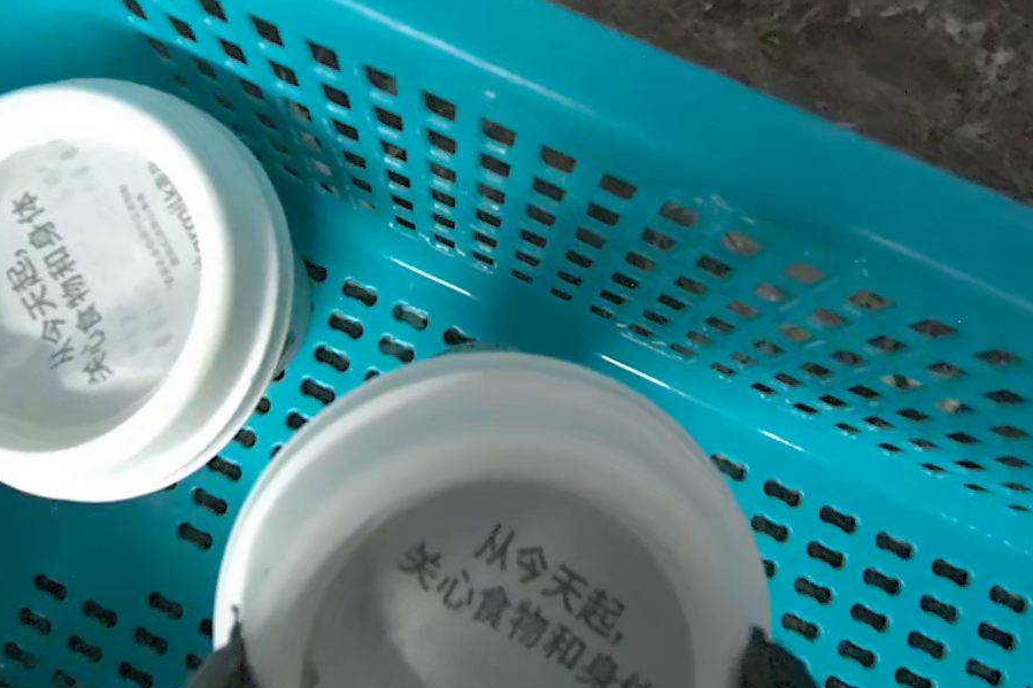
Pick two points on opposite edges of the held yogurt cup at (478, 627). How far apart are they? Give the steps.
Physical size ≈ 6.6 cm
Edges: (215, 627), (761, 627)
Apparent size = 761 − 215 = 546 px
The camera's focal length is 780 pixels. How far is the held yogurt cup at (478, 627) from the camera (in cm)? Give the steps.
Distance from the camera = focal length × physical size ÷ apparent size = 780 × 6.6 ÷ 546 = 9.4 cm
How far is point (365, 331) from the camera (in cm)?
20.8
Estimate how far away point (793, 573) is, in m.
0.20
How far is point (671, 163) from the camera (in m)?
0.11
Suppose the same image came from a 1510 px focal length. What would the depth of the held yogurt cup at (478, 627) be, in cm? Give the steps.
Distance from the camera = focal length × physical size ÷ apparent size = 1510 × 6.6 ÷ 546 = 18.3 cm
